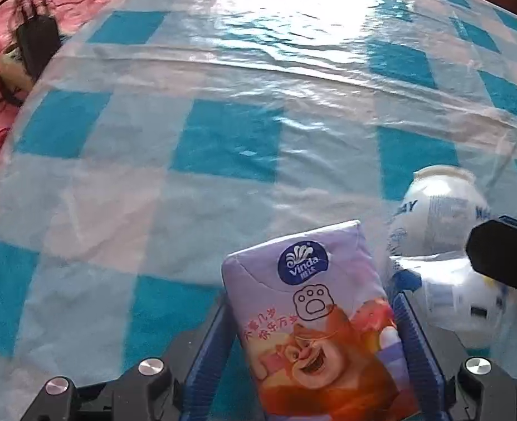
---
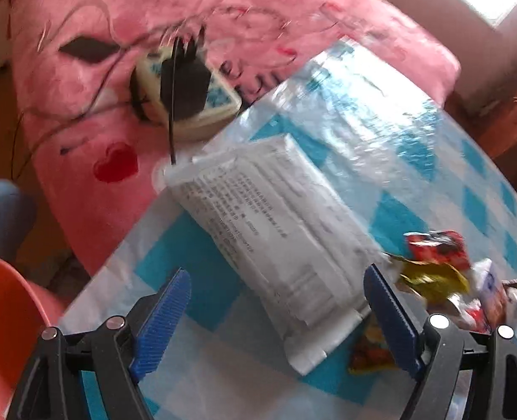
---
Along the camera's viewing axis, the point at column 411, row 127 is 26.5 cm out.
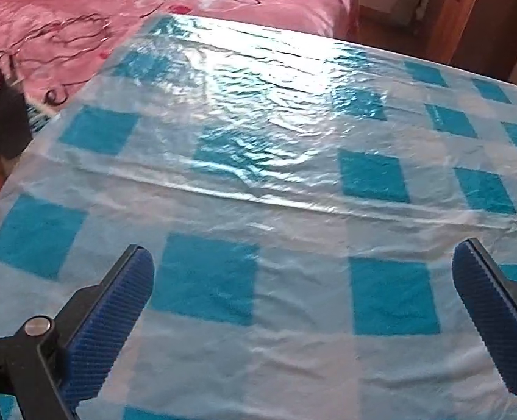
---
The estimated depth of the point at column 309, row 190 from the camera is 27.0 cm.
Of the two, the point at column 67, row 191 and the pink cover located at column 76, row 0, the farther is the pink cover located at column 76, row 0.
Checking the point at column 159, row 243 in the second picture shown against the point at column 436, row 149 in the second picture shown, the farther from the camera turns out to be the point at column 436, row 149 in the second picture shown.
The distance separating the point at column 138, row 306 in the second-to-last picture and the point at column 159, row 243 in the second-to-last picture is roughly 6.5 cm.
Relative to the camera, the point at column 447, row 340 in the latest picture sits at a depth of 19.7 cm.
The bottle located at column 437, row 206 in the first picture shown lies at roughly 13.3 cm from the camera.
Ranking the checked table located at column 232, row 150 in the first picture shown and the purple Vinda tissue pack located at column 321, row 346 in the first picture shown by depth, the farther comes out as the checked table.
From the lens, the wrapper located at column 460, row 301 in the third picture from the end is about 10.2 cm away.
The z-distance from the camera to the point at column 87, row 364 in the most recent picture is 7.7 cm.
